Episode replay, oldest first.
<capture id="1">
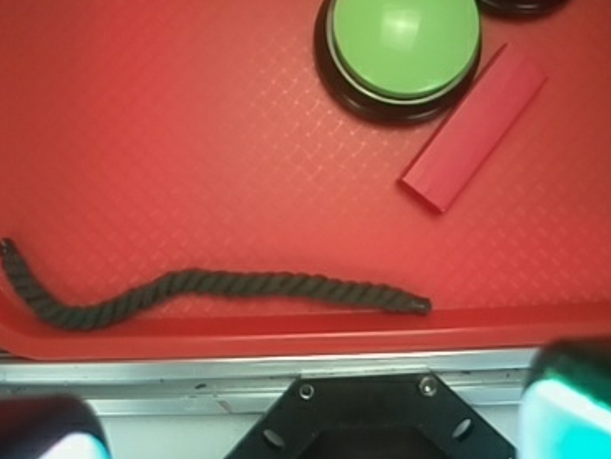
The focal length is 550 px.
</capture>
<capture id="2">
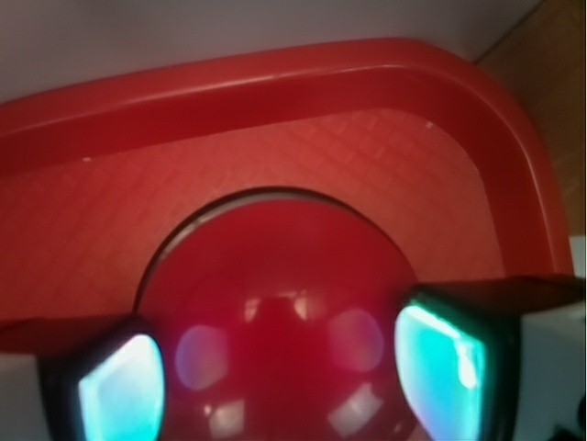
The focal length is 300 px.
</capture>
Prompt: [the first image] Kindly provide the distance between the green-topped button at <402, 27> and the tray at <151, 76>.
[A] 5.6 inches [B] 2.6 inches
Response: [A] 5.6 inches

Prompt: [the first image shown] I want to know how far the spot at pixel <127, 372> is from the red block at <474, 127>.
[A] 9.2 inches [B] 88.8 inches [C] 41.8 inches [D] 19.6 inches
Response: [A] 9.2 inches

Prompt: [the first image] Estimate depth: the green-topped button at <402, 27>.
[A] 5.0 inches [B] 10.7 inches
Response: [B] 10.7 inches

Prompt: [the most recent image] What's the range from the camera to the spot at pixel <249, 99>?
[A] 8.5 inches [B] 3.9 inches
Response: [B] 3.9 inches

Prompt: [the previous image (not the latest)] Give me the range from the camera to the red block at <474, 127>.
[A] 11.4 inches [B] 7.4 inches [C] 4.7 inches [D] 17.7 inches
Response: [A] 11.4 inches

